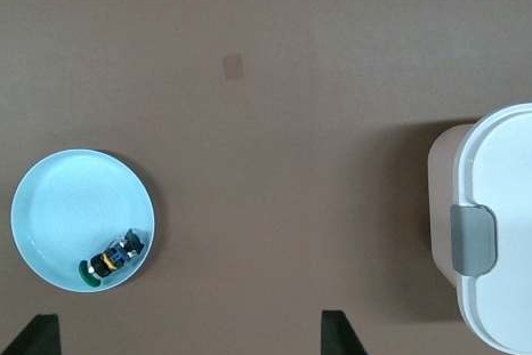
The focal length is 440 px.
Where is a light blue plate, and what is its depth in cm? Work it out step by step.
Pixel: (79, 200)
Edges: (11, 220), (153, 220)
Size in the image = 153 − 11 = 142 px
True size ≈ 18.3 cm
Distance from the camera = focal length × true size / size in the image = 440 × 18.3 / 142 = 56.7 cm
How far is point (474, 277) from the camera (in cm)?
39.6
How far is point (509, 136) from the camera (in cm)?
38.6
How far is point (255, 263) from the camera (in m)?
0.569
